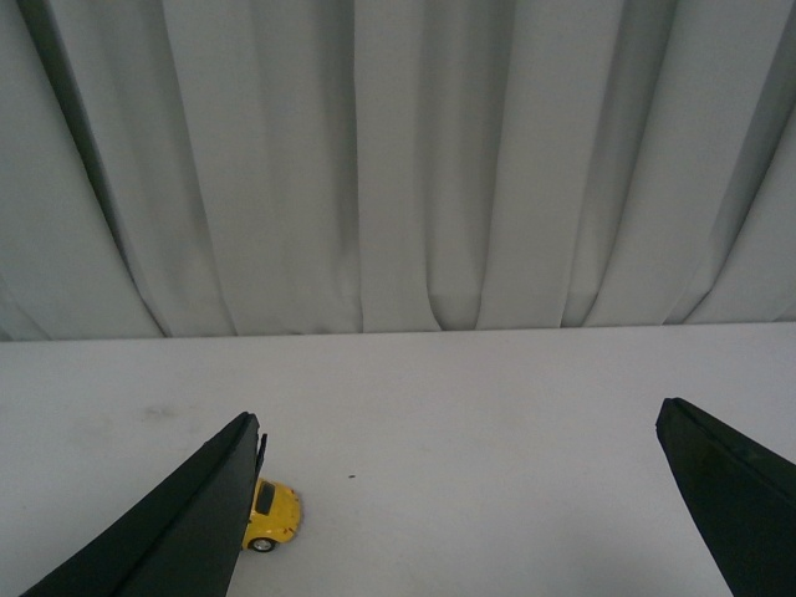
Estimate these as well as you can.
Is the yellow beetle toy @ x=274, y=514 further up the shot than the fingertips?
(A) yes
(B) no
(B)
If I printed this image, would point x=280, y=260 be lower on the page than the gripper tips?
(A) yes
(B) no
(B)
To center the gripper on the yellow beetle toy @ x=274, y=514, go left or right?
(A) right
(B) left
(B)
